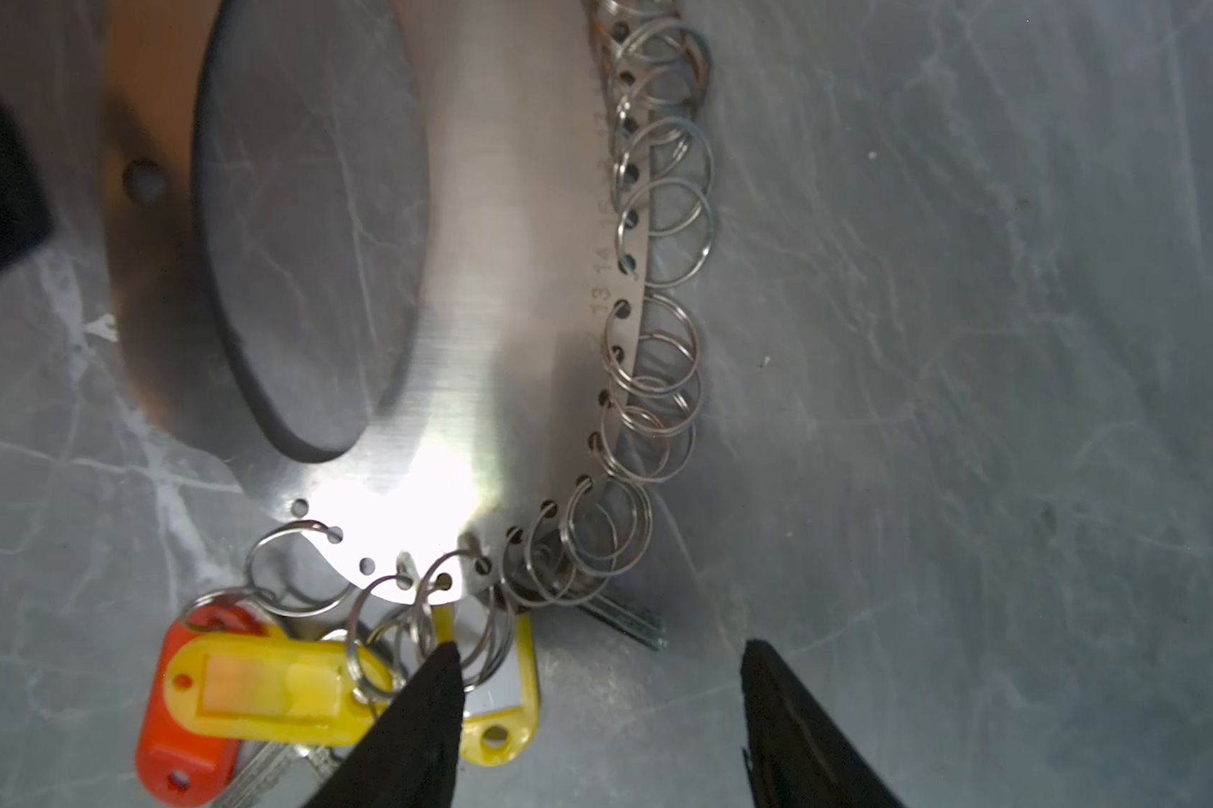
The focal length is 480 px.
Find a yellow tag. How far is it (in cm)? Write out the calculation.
Pixel: (269, 689)
Endpoints: (165, 680), (353, 696)
Span in the image = √((353 - 165)² + (696 - 680)²) = 189 px
Real span ≈ 4.2 cm
Distance = focal length · real span / span in the image = 480 · 4.2 / 189 = 10.7 cm
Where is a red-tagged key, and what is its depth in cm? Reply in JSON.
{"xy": [183, 764], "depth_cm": 11.1}
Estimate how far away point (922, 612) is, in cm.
12.3
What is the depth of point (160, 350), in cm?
11.0
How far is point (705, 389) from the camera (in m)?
0.12
